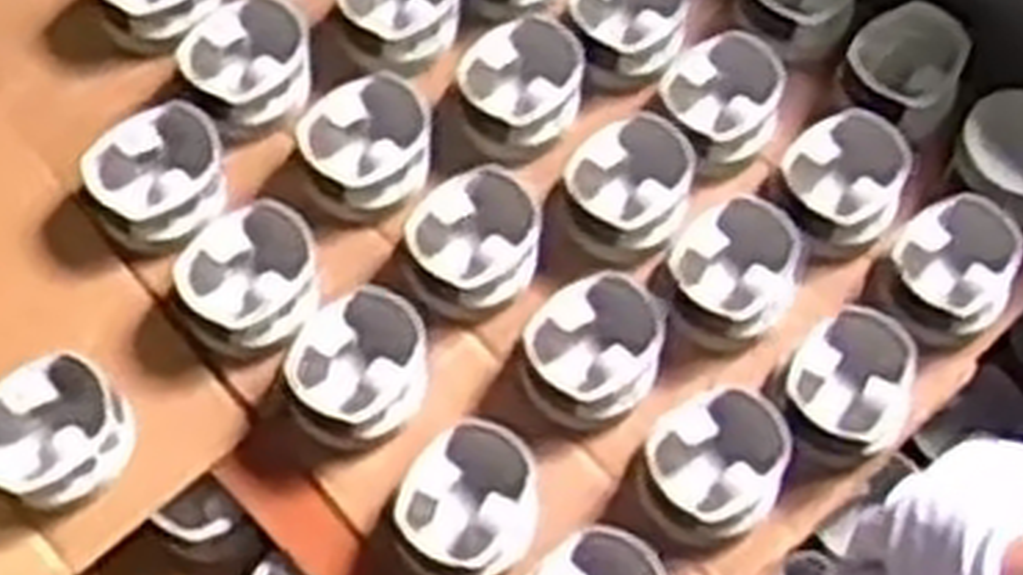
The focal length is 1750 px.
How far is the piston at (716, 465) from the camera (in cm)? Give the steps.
Opposite edges: (715, 388), (715, 543)
Actual size ≈ 8.5 cm
Size in pixels = 543 - 388 = 155 px
Distance = focal length · actual size / size in pixels = 1750 · 8.5 / 155 = 96.0 cm
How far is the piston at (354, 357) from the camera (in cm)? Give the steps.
Opposite edges: (360, 287), (360, 449)
Actual size ≈ 8.9 cm
Size in pixels = 449 - 287 = 162 px
Distance = focal length · actual size / size in pixels = 1750 · 8.9 / 162 = 96.1 cm
